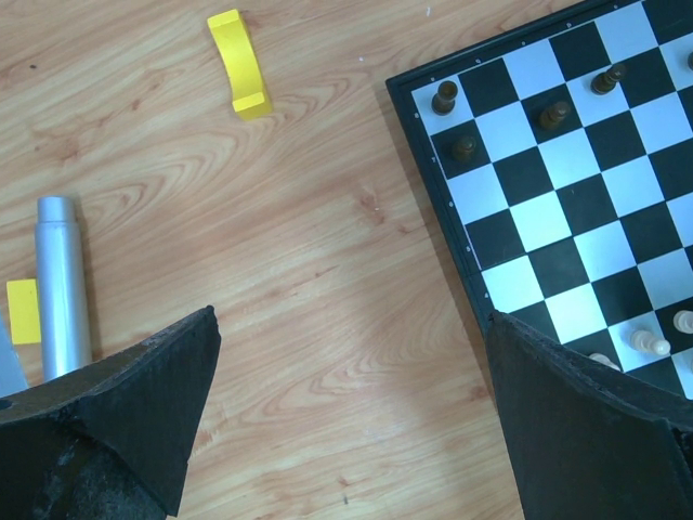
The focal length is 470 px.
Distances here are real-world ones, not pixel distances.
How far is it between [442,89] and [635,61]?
14.9 centimetres

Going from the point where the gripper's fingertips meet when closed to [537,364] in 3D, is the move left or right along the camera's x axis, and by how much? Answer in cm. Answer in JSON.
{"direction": "right", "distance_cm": 4.3}

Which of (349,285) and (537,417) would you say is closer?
(537,417)

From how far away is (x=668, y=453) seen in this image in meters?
0.063

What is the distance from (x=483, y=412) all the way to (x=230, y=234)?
9.70 inches

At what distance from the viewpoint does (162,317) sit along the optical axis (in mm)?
385

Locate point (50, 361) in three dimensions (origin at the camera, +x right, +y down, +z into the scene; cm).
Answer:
(-22.5, 7.7, 35.7)

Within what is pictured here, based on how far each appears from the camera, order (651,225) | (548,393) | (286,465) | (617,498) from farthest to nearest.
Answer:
(286,465)
(651,225)
(548,393)
(617,498)

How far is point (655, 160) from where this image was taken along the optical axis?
334mm

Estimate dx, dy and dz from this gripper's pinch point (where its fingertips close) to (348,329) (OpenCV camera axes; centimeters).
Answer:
(0.0, 3.7, 22.4)

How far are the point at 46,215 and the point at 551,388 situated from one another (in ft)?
1.281

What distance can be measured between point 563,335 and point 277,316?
8.60 inches

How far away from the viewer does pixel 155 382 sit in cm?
10.1

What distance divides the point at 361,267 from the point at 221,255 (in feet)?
0.372

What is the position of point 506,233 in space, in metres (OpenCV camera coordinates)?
(0.118, -0.019, 0.343)

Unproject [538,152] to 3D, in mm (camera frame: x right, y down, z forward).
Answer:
(141, -79, 341)

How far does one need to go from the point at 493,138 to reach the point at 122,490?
325mm

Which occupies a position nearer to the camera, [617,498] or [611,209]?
[617,498]

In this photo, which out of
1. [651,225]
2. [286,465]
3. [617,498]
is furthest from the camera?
[286,465]

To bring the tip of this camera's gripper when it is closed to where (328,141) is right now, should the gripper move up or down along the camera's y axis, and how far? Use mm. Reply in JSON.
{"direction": "up", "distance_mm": 113}

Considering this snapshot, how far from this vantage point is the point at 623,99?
33.6 cm

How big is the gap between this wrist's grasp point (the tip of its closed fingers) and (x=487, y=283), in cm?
22.1

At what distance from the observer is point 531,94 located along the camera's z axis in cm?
34.1

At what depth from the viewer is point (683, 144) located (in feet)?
1.090

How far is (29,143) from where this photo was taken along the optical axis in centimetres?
39.3

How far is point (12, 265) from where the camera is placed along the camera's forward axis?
1.295 feet

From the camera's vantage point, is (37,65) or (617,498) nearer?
(617,498)
